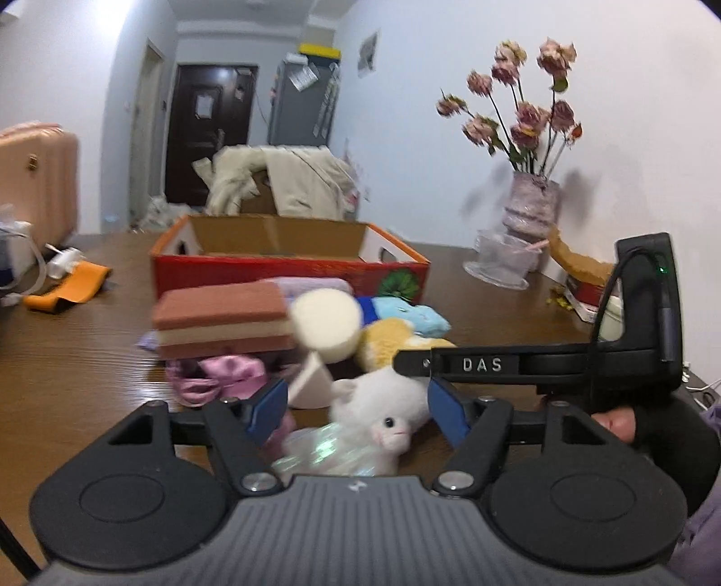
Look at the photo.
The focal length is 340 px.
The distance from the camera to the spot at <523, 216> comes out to 0.72 m.
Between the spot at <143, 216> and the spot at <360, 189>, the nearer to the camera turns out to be the spot at <360, 189>.
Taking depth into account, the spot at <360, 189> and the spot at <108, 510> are 2.22 m apart.
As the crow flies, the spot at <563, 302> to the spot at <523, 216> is 0.25 m.
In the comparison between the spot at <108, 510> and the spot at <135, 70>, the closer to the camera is the spot at <108, 510>.
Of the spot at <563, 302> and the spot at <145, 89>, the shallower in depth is the spot at <563, 302>.
